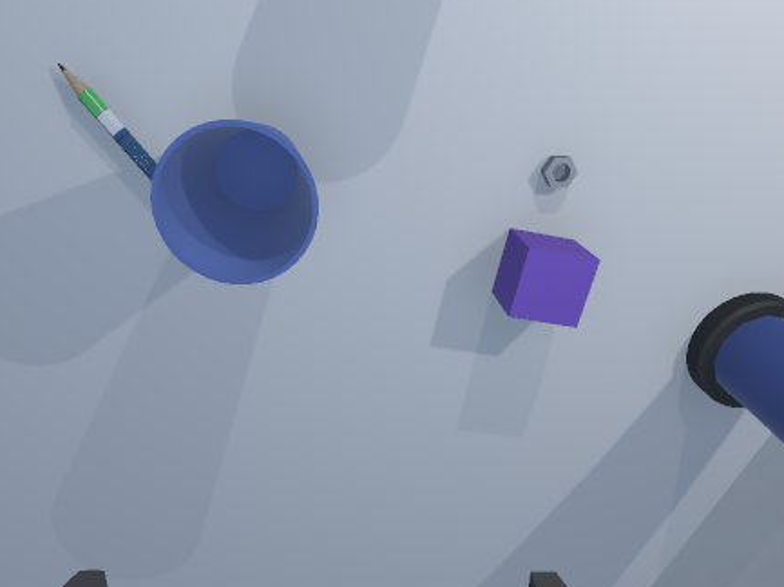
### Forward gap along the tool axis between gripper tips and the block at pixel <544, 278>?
30.2 centimeters

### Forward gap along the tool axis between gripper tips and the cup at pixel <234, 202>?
33.2 centimeters

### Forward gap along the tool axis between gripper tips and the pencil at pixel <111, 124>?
32.1 centimeters

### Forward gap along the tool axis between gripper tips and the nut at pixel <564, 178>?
34.5 centimeters

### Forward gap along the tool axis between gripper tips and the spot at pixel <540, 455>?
35.5 centimeters

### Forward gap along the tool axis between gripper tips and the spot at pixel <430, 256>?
34.5 centimeters

